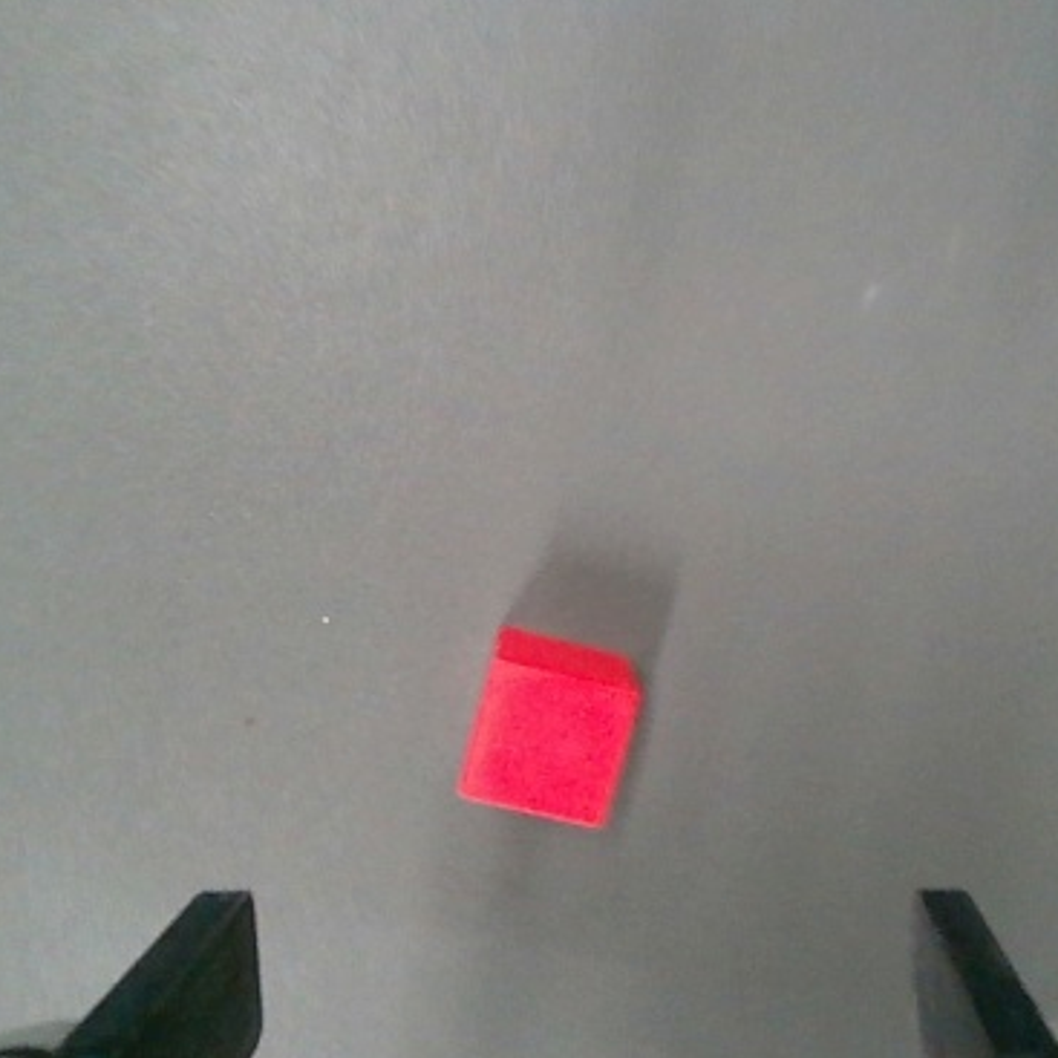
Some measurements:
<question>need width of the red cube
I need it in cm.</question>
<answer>Roughly 3.4 cm.</answer>
